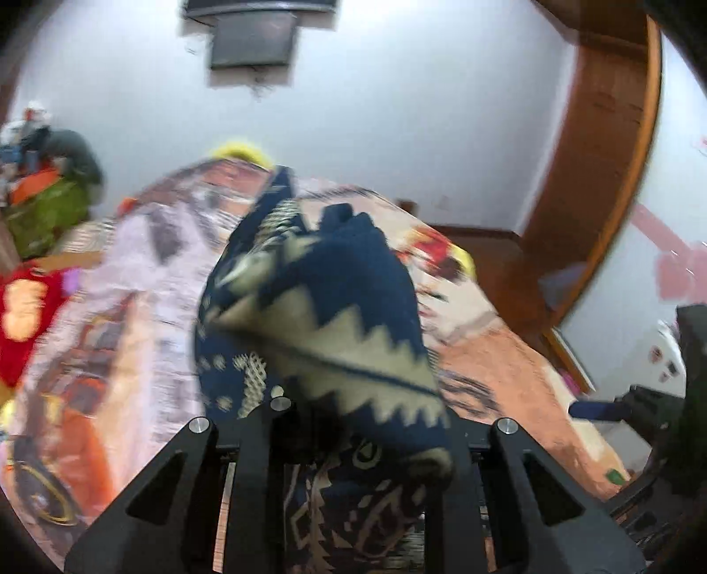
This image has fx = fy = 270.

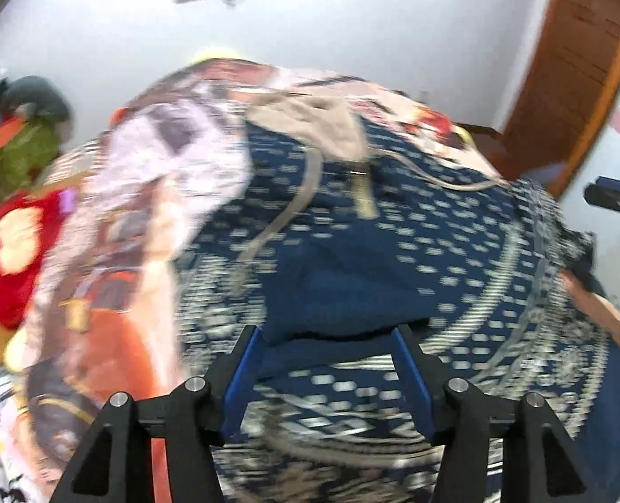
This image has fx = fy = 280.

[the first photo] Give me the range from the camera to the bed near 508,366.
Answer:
11.7 in.
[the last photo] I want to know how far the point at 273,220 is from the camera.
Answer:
12.8 in.
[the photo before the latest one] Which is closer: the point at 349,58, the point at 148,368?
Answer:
The point at 148,368.
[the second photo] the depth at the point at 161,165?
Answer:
17.0 in.
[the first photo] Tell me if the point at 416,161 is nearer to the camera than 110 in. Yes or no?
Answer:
Yes.
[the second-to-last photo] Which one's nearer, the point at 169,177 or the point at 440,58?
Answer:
The point at 169,177.
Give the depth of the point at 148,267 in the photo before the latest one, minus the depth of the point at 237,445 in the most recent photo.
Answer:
8.8 in.
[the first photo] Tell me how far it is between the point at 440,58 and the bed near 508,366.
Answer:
62.0 in.
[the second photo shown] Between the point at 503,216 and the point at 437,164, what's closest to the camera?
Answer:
The point at 503,216.
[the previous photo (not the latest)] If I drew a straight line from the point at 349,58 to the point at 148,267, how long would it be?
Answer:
50.7 in.
